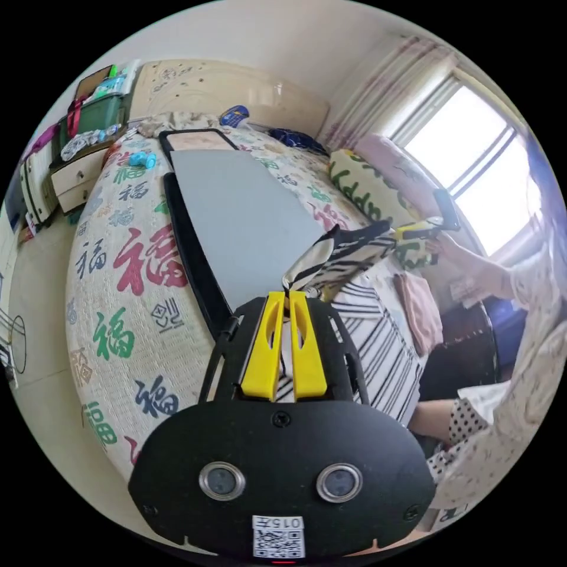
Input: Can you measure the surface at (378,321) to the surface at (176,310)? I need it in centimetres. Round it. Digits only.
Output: 67
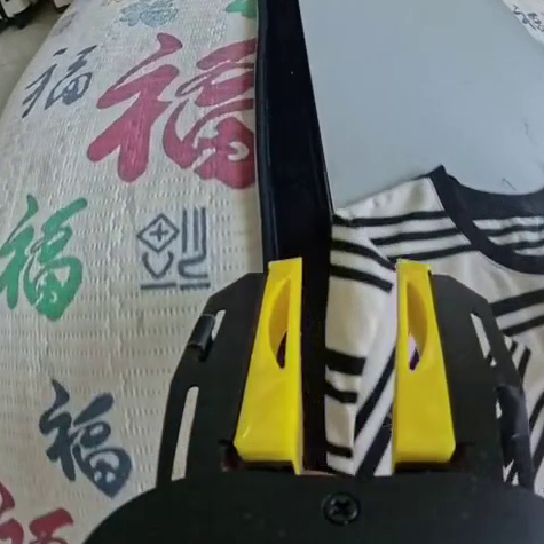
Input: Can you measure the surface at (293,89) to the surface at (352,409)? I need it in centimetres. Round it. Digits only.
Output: 33
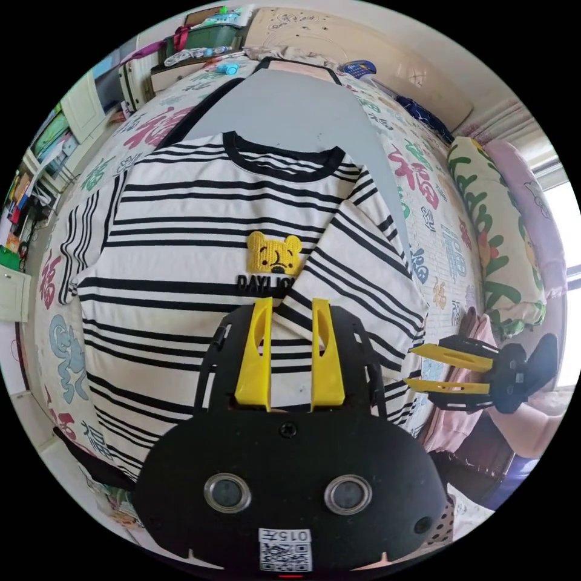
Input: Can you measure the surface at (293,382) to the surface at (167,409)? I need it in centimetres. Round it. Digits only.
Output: 19
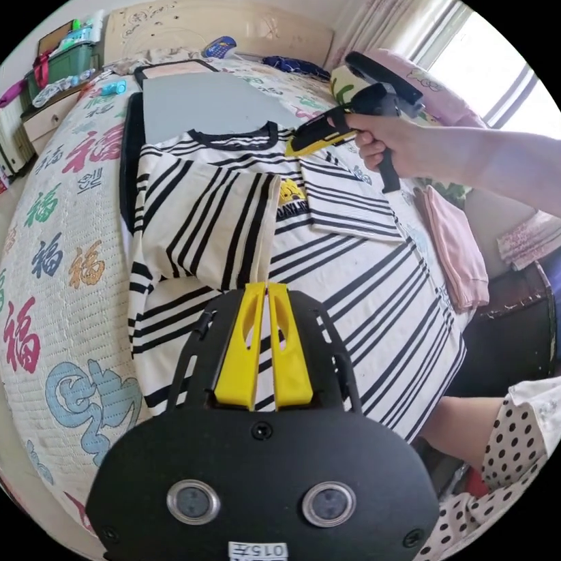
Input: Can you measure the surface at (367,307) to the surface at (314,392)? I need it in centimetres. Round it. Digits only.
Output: 30
